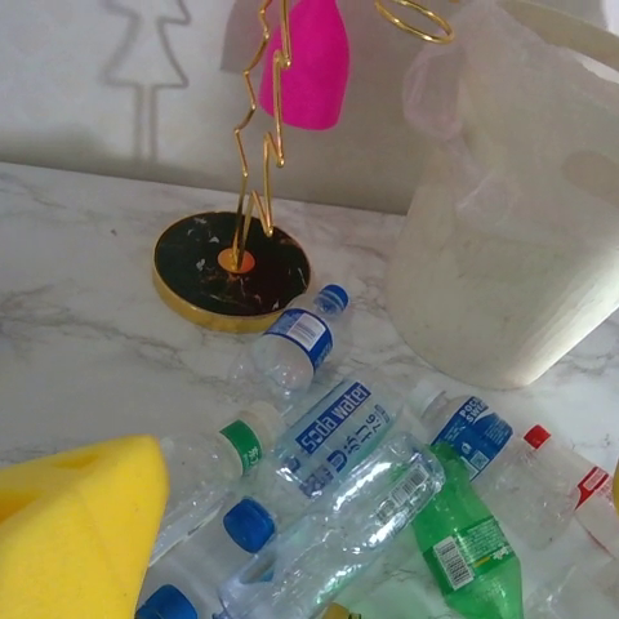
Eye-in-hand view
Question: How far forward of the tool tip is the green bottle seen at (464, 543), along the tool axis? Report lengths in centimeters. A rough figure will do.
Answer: 16 cm.

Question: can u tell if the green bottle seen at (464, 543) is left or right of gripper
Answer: Pretty sure it's right.

